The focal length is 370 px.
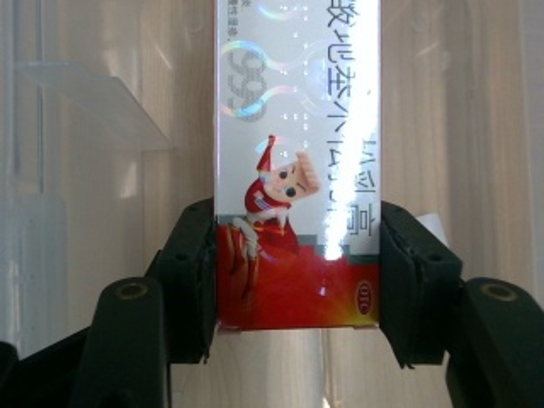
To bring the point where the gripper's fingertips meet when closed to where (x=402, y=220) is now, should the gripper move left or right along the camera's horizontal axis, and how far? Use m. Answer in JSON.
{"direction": "right", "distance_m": 0.027}

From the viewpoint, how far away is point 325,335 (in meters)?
0.19

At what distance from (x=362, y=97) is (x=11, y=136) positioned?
0.17 metres

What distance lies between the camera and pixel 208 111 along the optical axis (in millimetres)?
189

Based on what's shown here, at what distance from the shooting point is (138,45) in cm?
18.6

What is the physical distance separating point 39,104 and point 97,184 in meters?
0.05

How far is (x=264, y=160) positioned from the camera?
8.9cm

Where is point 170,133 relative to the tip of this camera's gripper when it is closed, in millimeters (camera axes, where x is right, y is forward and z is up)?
(-57, 74, 42)

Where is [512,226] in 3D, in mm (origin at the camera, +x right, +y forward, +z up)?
(130, 204, -12)

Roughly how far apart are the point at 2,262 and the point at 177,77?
0.13 metres

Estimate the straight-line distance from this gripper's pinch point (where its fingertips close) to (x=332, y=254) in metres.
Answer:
0.03

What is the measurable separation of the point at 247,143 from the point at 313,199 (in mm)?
21

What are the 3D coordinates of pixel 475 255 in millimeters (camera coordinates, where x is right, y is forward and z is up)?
(108, 200, -28)

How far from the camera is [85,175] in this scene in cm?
18.2

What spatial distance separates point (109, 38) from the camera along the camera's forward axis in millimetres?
185

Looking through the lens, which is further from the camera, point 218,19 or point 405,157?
point 405,157

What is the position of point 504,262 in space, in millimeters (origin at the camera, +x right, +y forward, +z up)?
(125, 202, -32)

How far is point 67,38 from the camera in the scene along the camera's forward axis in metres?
0.18

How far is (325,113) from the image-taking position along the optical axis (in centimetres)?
8.9

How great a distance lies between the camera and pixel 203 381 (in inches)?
7.25

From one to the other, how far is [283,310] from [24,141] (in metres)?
0.17

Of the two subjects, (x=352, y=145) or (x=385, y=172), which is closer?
(x=352, y=145)

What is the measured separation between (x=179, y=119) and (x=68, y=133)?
0.182ft

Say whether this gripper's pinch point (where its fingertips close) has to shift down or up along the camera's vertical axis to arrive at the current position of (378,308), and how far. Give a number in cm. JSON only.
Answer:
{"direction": "down", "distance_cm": 1.9}

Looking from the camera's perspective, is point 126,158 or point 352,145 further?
point 126,158
